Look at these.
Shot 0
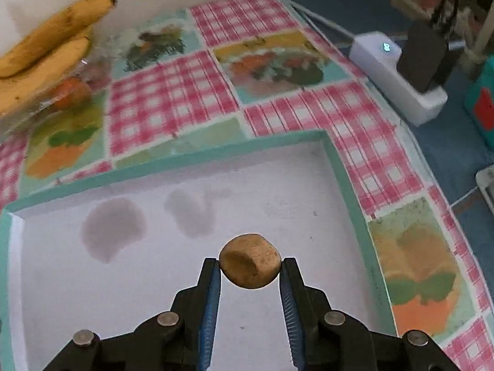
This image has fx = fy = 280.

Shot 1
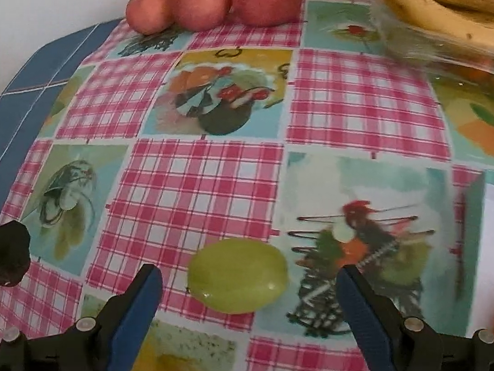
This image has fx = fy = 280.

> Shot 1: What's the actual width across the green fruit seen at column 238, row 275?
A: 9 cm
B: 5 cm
B
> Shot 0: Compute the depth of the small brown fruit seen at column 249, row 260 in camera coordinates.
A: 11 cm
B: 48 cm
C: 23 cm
A
